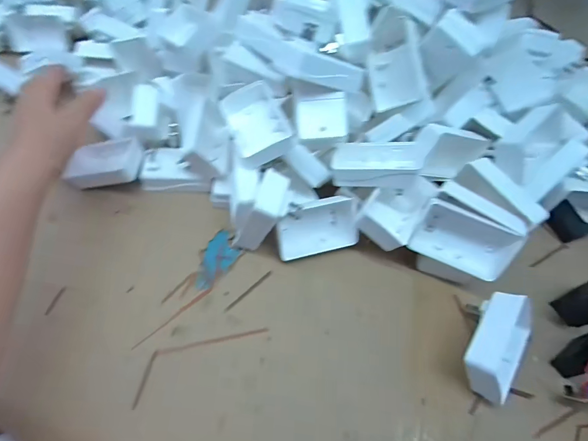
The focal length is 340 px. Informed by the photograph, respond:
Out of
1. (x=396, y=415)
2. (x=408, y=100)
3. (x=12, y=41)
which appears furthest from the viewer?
(x=12, y=41)

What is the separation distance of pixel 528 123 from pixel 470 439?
0.33 m

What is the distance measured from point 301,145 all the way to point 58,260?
0.29 metres

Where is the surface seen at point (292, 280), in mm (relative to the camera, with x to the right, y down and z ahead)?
(-3, 65, 366)

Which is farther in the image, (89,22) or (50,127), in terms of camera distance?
(89,22)

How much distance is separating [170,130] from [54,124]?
0.488 ft

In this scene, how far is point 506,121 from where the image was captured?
0.41 metres

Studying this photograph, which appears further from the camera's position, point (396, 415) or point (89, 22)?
point (89, 22)

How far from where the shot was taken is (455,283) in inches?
15.24

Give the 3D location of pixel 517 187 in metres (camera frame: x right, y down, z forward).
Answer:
(0.232, -0.035, 0.374)

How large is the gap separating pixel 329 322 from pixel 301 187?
6.08 inches

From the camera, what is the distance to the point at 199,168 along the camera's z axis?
0.40 metres

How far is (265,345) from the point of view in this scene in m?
0.33

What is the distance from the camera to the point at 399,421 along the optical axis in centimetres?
30.7

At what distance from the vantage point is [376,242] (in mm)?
367

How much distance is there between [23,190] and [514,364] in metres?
0.48

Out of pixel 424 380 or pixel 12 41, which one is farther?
pixel 12 41

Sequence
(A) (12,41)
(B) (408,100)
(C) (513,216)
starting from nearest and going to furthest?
(C) (513,216) → (B) (408,100) → (A) (12,41)

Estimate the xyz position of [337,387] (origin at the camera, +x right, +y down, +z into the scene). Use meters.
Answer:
(0.038, 0.154, 0.317)

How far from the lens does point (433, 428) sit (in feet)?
1.01

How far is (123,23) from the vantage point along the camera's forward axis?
1.677 feet

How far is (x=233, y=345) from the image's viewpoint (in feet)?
1.06

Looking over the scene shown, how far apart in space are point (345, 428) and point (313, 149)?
268 millimetres
